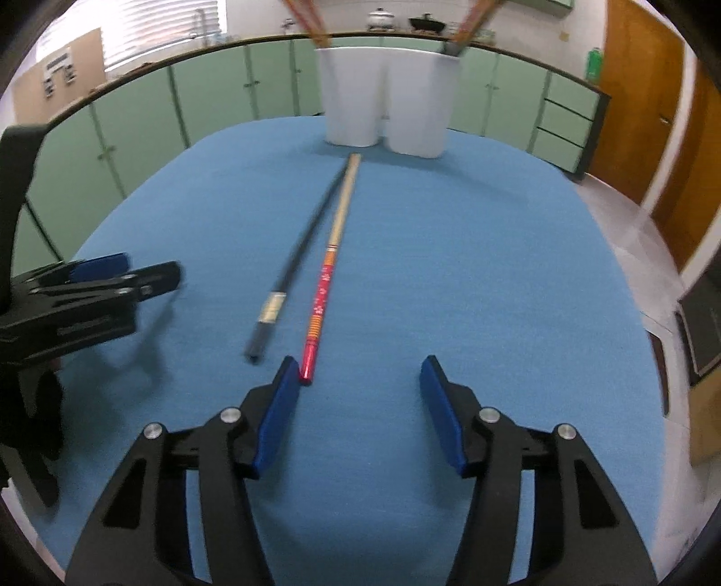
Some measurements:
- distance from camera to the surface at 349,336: 13.9 cm
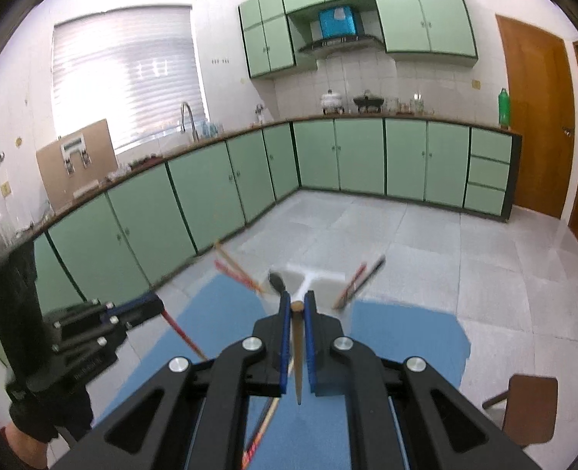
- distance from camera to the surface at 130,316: 15.5 cm
